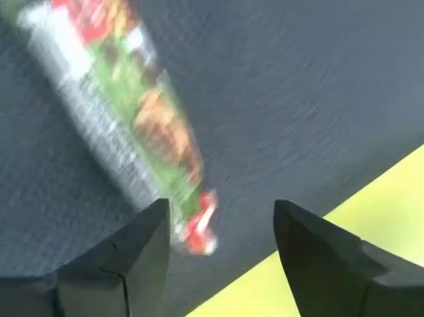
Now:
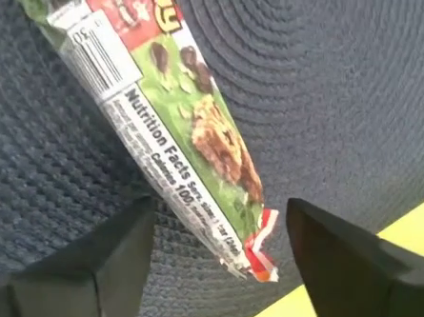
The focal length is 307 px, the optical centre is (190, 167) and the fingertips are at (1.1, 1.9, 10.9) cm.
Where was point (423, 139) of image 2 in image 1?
[375, 118]
